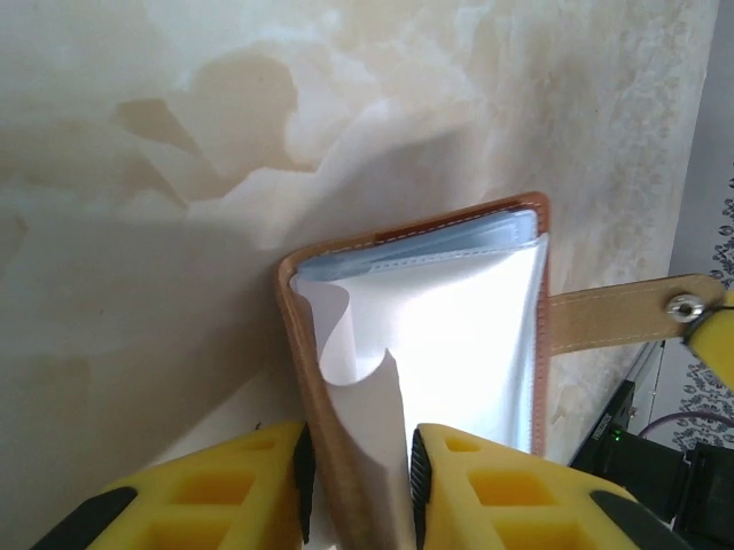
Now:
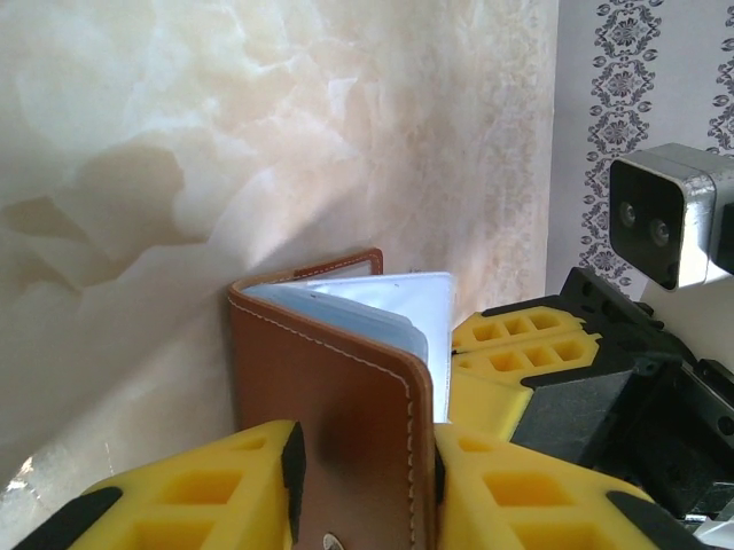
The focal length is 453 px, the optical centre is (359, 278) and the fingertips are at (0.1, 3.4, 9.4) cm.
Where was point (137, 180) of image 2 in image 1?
[250, 93]
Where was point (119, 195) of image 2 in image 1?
[232, 107]
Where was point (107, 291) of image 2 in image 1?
[213, 209]
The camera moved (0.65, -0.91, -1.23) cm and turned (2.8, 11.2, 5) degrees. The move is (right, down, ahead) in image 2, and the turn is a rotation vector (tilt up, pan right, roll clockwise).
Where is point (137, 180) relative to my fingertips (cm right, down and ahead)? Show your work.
Same point in image 1: (250, 93)
Lens distortion: small
Without the rotation = (250, 93) rotated by (-2.8, -11.2, -5) degrees = (137, 121)
Disparity in y = 121 - 180 = -59 px
Pixels from centre = 121 - 278 = -157 px
Depth = (focal length × move down - pixels from centre × move ahead) / disparity = (453 × (-0.91) - (-157) × (-1.23)) / (-59) = (-412.23 - 193.11) / (-59) = -605.34 / (-59) = 10.3 cm
Right of the camera = (x - centre x) × depth / focal length = (137 - 359) × 10.3 / 453 = -5.0 cm
Down from the camera = (y - centre y) × depth / focal length = (180 - 278) × 10.3 / 453 = -2.2 cm
Offset = (right, down, depth) - fingertips = (-5.0, -2.2, 10.3) - (0.1, 3.4, 9.4) = (-5.1, -5.6, 0.9) cm
Between the fingers? no
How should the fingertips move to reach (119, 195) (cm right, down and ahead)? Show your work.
Same point in image 1: (232, 107)
Lens distortion: small
Without the rotation = (232, 107) rotated by (-2.8, -11.2, -5) degrees = (118, 135)
Disparity in y = 135 - 195 = -60 px
Pixels from centre = 135 - 278 = -143 px
Depth = (focal length × move down - pixels from centre × move ahead) / disparity = (453 × (-0.91) - (-143) × (-1.23)) / (-60) = (-412.23 - 175.89) / (-60) = -588.12 / (-60) = 9.8 cm
Right of the camera = (x - centre x) × depth / focal length = (119 - 359) × 9.8 / 453 = -5.2 cm
Down from the camera = (y - centre y) × depth / focal length = (195 - 278) × 9.8 / 453 = -1.8 cm
Offset = (right, down, depth) - fingertips = (-5.2, -1.8, 9.8) - (0.1, 3.4, 9.4) = (-5.3, -5.2, 0.4) cm
Between the fingers? no
